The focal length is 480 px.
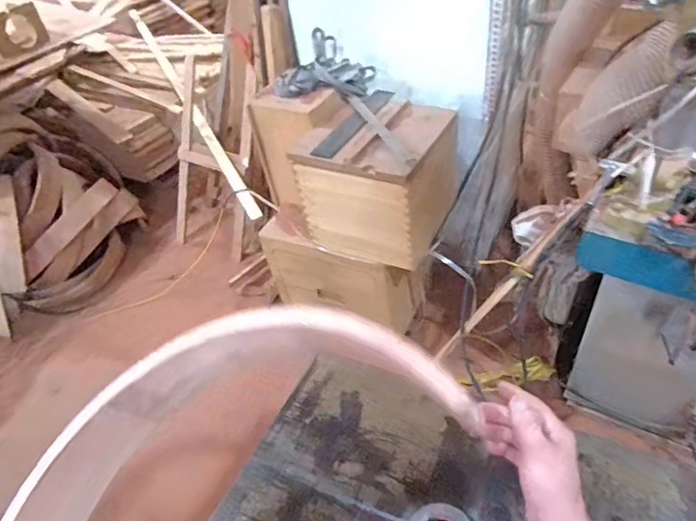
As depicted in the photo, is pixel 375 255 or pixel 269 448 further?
pixel 375 255

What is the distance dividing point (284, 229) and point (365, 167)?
455 millimetres

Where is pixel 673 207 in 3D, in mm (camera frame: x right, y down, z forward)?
(679, -110, 946)

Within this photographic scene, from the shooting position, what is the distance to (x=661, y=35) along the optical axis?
33.66 inches

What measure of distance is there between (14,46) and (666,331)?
2569 millimetres

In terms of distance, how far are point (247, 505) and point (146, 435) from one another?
0.19 meters

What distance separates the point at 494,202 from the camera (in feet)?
6.19

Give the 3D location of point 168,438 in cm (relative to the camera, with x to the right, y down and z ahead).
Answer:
(-56.9, 58.2, 158.1)

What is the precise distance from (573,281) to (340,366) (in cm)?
83.6

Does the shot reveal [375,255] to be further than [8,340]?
No

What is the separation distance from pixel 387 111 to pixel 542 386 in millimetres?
1044

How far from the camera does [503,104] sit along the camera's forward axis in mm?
1489

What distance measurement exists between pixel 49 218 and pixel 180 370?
6.083ft

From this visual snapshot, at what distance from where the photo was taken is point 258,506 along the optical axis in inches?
27.02

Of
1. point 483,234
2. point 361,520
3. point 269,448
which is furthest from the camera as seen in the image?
point 483,234

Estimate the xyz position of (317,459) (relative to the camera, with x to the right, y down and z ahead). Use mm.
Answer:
(-46, 312, 732)

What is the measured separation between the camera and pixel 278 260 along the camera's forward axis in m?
1.64

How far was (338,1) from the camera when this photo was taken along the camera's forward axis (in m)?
1.58

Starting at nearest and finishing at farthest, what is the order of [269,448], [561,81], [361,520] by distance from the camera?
[361,520]
[269,448]
[561,81]

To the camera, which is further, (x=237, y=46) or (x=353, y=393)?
(x=237, y=46)

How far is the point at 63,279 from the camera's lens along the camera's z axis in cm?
216.5

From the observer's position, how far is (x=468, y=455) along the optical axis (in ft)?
2.25

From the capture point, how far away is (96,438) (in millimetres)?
560
